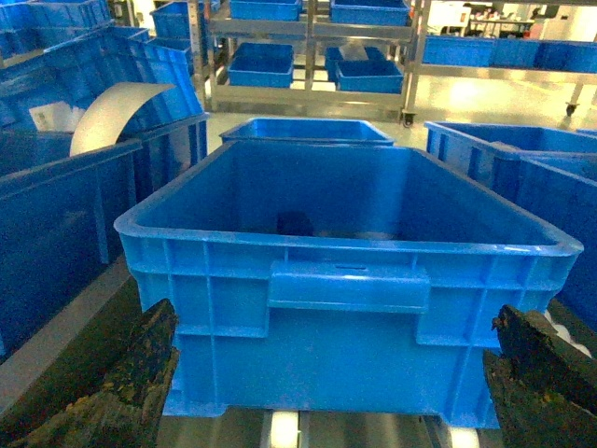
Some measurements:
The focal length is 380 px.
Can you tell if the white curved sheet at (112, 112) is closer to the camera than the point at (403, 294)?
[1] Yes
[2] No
[2]
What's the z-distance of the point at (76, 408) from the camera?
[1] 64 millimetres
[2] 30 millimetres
[1]
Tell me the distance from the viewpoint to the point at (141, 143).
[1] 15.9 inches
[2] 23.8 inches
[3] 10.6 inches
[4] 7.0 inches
[2]
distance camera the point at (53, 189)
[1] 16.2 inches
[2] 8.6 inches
[1]
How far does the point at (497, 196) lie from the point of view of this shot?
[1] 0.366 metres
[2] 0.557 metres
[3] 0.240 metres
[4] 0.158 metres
[1]
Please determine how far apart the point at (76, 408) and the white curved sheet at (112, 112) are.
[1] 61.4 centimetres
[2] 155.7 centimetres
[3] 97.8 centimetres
[1]
